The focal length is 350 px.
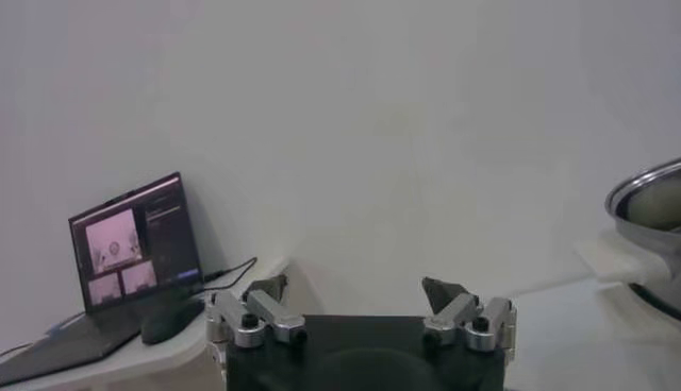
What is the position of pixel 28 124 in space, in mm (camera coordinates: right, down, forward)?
(-796, -183, 878)

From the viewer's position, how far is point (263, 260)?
0.758 meters

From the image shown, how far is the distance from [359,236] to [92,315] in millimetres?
688

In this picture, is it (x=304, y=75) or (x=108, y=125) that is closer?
(x=304, y=75)

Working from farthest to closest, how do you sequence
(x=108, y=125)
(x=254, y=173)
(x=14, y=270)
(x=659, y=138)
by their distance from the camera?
1. (x=14, y=270)
2. (x=108, y=125)
3. (x=254, y=173)
4. (x=659, y=138)

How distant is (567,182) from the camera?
60.4 cm

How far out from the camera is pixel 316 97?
0.687m

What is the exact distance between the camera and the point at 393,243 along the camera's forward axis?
69.6cm

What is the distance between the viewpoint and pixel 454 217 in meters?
0.660

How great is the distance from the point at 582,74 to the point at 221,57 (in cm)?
67.0

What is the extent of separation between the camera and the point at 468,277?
0.671m

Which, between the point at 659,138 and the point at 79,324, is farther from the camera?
the point at 79,324

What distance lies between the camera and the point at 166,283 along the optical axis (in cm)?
77.7

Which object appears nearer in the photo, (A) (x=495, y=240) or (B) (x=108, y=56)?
(A) (x=495, y=240)

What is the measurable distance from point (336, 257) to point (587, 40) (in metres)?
0.585

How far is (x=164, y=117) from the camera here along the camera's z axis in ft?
2.552

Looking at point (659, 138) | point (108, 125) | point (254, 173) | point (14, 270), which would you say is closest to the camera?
point (659, 138)

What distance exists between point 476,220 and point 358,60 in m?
0.373

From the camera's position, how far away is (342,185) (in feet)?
2.305

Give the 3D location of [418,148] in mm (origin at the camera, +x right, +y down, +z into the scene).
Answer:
(143, -91, 655)

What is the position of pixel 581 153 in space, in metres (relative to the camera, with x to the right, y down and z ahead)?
(0.408, -0.074, 0.592)

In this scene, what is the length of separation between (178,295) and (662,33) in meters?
0.963

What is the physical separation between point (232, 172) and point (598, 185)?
697 millimetres
